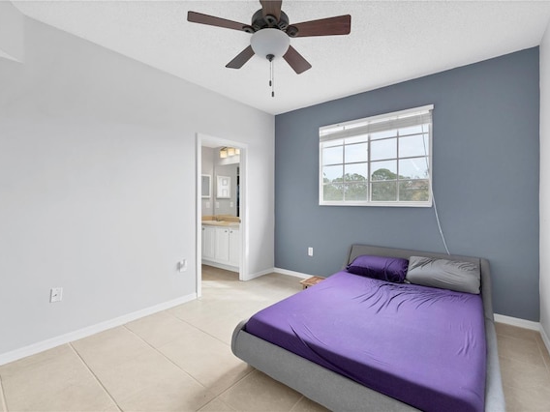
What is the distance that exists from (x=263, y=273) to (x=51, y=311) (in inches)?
111

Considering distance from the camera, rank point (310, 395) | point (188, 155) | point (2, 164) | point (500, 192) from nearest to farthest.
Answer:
point (310, 395)
point (2, 164)
point (500, 192)
point (188, 155)

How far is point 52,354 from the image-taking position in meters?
2.22

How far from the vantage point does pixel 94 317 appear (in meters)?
2.59

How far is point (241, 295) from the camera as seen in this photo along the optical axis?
11.7ft

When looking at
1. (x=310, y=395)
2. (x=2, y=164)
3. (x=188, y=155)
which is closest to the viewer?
(x=310, y=395)

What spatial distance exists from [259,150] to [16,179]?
2.95 m

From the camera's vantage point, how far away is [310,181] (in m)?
4.21

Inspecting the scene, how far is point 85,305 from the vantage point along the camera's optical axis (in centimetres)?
253

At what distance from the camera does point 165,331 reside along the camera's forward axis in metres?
2.61

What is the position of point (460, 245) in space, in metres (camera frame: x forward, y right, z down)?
(2.90, 2.10, 0.44)

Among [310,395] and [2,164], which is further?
[2,164]

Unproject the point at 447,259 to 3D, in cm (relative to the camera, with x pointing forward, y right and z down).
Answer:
(289, 194, 60)

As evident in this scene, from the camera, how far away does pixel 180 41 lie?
250 centimetres

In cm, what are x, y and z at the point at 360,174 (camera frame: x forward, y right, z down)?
(372, 123, -45)

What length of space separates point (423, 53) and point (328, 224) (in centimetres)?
239

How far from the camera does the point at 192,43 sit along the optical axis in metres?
2.52

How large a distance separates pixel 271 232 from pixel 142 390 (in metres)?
3.09

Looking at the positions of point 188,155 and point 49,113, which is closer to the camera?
point 49,113

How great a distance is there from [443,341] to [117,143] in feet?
10.8

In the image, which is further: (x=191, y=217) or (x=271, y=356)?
(x=191, y=217)

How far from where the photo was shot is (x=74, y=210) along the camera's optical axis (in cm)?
247

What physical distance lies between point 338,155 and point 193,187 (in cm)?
216
